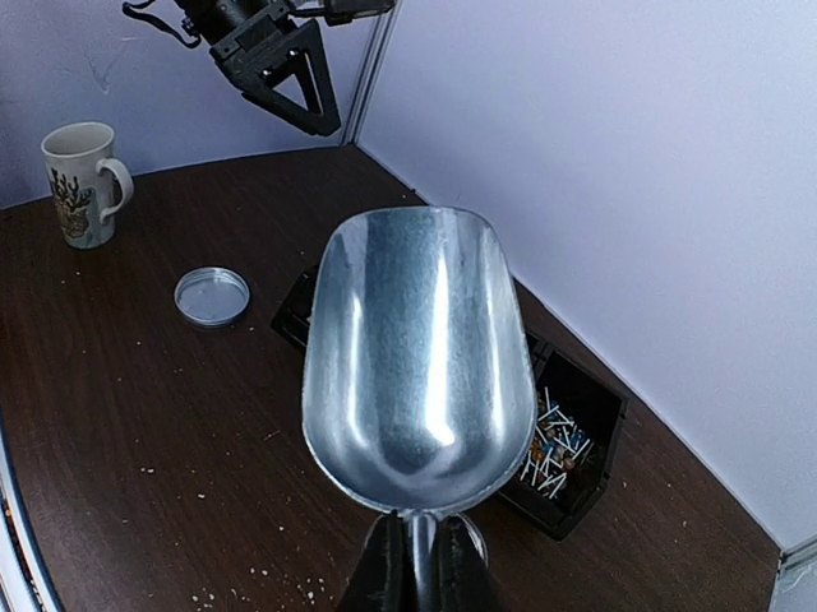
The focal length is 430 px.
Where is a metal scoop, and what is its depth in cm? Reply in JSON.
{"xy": [421, 394], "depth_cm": 12.0}
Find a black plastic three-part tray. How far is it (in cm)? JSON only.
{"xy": [589, 402], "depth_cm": 46.5}
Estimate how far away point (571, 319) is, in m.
0.662
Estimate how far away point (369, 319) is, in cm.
12.9
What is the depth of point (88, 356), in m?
0.349
